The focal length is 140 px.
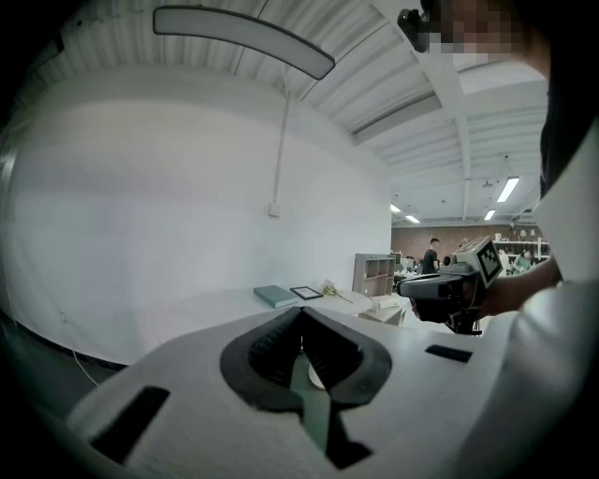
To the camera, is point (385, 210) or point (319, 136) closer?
point (319, 136)

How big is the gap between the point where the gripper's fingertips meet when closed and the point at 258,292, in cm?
83.3

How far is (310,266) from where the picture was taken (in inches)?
48.40

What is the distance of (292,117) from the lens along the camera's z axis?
1.121 meters

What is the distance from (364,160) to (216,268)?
2.169 meters

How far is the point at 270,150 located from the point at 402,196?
3.975m

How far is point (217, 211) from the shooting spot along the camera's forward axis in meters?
0.836

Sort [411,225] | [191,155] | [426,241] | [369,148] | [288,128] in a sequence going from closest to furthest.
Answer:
[191,155]
[288,128]
[369,148]
[426,241]
[411,225]

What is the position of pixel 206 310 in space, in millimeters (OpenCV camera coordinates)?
(-468, 359, 581)

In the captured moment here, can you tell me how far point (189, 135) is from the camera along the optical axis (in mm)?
692

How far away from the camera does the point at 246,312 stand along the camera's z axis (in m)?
0.633

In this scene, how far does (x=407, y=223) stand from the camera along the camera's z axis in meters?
4.614

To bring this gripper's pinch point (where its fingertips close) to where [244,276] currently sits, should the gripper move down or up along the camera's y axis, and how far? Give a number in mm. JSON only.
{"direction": "down", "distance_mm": 214}

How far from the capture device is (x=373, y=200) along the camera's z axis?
1.846m

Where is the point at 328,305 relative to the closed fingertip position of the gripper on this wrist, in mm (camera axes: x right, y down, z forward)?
(160, 356, 690)

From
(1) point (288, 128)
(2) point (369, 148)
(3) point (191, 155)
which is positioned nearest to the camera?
(3) point (191, 155)

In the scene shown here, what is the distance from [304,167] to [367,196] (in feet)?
3.356

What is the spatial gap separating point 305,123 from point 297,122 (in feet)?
0.358

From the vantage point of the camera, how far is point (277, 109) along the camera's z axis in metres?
1.037

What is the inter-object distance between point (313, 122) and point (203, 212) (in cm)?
140.5

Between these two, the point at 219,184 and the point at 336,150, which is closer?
the point at 219,184

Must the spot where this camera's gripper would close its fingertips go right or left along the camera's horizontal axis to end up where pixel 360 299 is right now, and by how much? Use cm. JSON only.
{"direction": "right", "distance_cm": 41.8}

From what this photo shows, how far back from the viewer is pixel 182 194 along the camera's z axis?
2.340ft

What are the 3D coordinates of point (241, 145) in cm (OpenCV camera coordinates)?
(-43.6, -69.4, 89.7)

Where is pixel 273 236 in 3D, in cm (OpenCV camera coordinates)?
(-20.0, -1.6, 104.8)

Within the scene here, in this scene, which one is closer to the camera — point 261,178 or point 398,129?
point 261,178

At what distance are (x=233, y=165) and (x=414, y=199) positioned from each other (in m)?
4.627
